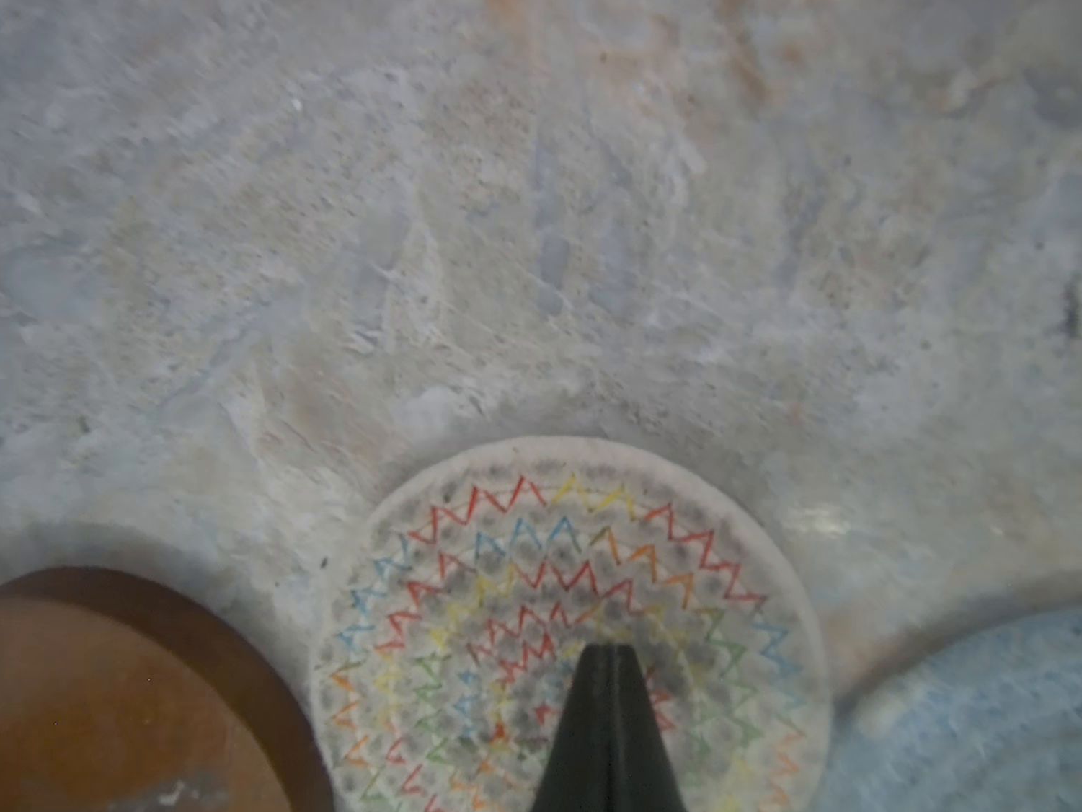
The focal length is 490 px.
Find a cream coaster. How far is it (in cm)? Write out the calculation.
Location: (565, 563)
Edges: (324, 633), (819, 633)
Size in pixels = 819 - 324 = 495 px
Physical size: about 10.6 cm
Distance from the camera = focal length * physical size / size in pixels = 490 * 10.6 / 495 = 10.5 cm
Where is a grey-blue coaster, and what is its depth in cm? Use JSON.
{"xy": [1075, 712], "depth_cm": 9.5}
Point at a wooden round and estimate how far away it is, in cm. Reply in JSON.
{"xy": [102, 698], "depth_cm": 11.1}
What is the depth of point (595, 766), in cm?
6.5
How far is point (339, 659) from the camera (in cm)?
10.9
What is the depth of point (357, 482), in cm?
10.3
